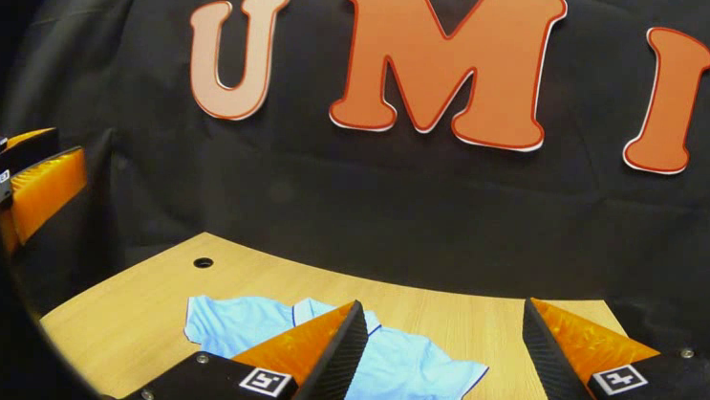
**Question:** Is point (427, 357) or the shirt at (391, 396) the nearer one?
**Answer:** the shirt at (391, 396)

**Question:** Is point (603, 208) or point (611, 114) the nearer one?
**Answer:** point (611, 114)

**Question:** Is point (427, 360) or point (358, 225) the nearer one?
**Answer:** point (427, 360)

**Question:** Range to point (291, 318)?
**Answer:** roughly 507 millimetres

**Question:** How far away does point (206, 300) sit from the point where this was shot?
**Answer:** roughly 520 millimetres

